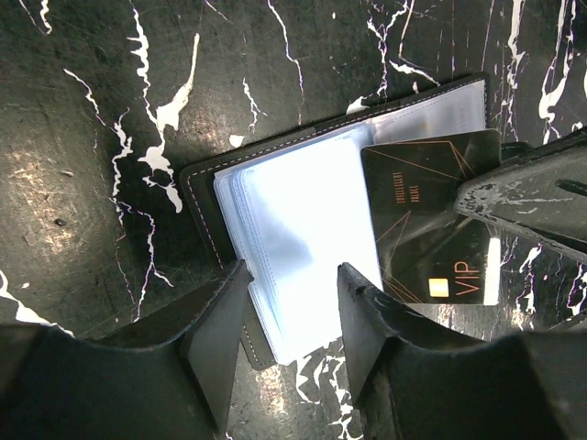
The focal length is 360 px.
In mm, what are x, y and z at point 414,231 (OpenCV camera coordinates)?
(54, 4, 163)

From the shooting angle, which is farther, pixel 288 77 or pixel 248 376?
pixel 248 376

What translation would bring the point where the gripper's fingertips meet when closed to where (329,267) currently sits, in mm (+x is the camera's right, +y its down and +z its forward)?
(18, 1, 14)

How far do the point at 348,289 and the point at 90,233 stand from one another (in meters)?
0.09

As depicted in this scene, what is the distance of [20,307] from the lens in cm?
12.6

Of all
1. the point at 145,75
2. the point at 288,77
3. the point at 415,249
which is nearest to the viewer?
the point at 145,75

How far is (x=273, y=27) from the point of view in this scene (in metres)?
0.13

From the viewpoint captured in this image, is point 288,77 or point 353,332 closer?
point 353,332

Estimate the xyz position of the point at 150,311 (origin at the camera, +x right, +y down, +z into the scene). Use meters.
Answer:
(-0.059, 0.036, 0.146)

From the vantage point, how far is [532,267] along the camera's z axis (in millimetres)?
248

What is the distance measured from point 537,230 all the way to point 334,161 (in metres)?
0.08

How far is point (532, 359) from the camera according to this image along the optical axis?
34 mm

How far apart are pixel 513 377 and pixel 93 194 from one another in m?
0.13

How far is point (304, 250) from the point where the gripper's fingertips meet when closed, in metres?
0.01

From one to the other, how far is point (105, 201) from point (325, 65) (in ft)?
0.33

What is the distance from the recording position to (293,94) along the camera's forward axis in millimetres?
145

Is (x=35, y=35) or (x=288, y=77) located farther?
(x=288, y=77)

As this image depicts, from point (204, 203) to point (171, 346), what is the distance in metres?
0.09

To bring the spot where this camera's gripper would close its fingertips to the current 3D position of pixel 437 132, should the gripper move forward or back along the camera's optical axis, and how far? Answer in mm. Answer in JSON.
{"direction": "forward", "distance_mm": 27}

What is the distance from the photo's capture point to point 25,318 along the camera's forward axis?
0.420ft

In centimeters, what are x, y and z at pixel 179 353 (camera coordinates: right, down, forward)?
(-2.1, 2.4, 6.6)

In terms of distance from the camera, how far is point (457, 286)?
16.8 cm

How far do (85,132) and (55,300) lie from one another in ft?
0.20

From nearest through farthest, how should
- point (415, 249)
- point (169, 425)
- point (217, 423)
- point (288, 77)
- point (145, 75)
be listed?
point (169, 425)
point (217, 423)
point (145, 75)
point (288, 77)
point (415, 249)

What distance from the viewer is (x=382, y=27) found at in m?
0.15

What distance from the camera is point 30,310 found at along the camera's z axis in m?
0.13

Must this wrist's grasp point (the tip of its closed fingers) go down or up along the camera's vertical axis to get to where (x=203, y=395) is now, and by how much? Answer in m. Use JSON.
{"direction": "down", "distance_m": 0.021}
